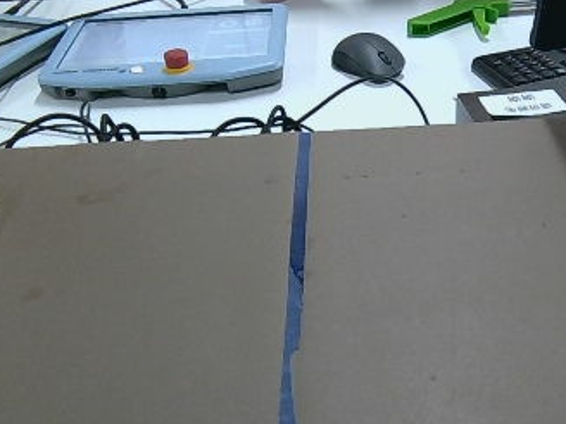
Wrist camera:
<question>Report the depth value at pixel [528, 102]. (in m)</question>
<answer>0.777 metres</answer>
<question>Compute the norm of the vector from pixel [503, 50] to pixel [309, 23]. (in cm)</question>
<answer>28.9 centimetres</answer>
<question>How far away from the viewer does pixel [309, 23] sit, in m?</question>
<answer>1.177 metres</answer>
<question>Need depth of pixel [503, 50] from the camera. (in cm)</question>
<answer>104.6 centimetres</answer>
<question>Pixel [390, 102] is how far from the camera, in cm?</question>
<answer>95.0 centimetres</answer>
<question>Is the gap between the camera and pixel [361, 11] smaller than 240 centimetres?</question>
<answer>yep</answer>
